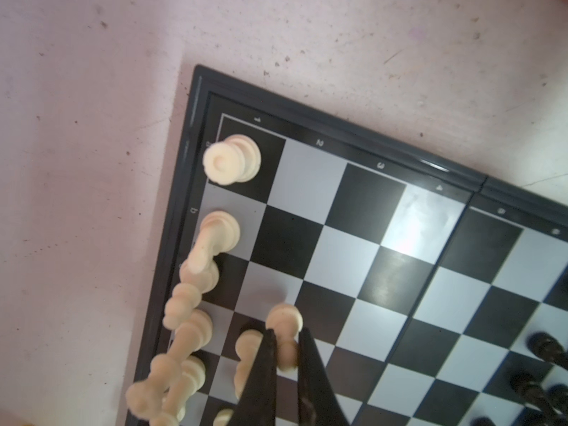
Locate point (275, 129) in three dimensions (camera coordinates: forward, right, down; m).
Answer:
(0.098, -0.003, -0.032)

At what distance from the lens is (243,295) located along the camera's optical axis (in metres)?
0.118

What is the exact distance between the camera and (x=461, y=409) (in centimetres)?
13.2

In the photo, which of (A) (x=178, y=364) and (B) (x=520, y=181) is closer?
(A) (x=178, y=364)

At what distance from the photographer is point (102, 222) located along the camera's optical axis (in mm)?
133

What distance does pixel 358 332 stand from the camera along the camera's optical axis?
0.396ft

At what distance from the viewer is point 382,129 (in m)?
0.115

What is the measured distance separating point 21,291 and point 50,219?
53 mm

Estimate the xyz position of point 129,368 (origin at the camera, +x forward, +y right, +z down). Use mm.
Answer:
(159, -102, 96)

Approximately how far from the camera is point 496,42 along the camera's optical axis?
105mm

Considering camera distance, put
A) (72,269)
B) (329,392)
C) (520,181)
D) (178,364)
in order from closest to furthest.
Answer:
(329,392)
(178,364)
(520,181)
(72,269)

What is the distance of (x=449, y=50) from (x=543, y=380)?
16.4cm

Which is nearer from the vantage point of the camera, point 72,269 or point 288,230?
point 288,230

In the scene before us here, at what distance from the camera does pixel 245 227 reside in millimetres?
109

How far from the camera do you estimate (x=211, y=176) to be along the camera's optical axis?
0.076 meters

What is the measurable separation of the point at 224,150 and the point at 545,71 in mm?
147

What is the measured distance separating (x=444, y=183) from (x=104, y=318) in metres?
0.200
